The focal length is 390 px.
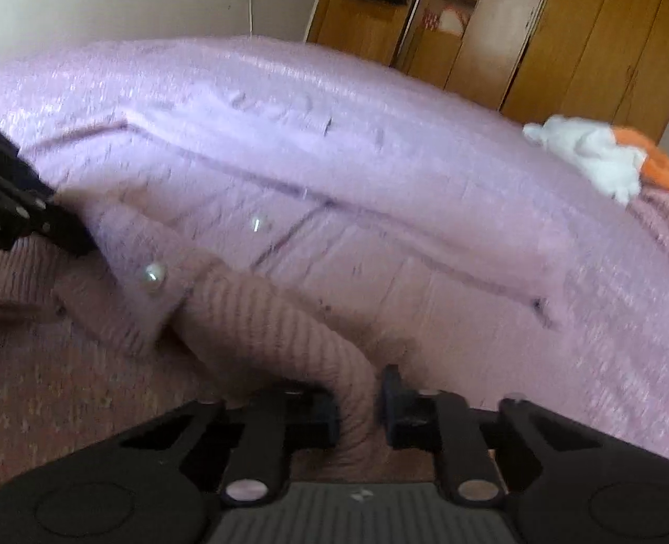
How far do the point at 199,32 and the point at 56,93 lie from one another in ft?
7.79

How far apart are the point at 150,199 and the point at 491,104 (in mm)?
2879

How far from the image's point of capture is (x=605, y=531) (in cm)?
3.7

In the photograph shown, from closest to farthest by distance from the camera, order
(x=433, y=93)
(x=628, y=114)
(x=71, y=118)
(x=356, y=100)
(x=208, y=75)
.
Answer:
(x=71, y=118)
(x=208, y=75)
(x=356, y=100)
(x=433, y=93)
(x=628, y=114)

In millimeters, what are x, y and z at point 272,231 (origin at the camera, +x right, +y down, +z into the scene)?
(-41, -26, 255)

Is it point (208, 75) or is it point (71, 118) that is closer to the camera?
point (71, 118)

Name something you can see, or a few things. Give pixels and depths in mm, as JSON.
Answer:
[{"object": "cardigan", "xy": [391, 226], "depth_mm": 305}]

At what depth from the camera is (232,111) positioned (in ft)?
1.43

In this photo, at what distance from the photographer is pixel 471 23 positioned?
2345mm

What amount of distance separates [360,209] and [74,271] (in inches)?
8.63

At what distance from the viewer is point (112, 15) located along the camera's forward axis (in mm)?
1560

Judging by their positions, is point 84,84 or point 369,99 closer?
point 84,84

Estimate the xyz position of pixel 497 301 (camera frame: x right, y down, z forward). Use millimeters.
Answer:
(116, 21, 264)

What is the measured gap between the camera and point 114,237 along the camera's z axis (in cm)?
13.5

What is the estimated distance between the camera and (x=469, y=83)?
255.5cm

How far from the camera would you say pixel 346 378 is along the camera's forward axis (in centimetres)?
10.6

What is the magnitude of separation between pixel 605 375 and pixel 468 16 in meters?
3.16

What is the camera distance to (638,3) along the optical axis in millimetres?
1683
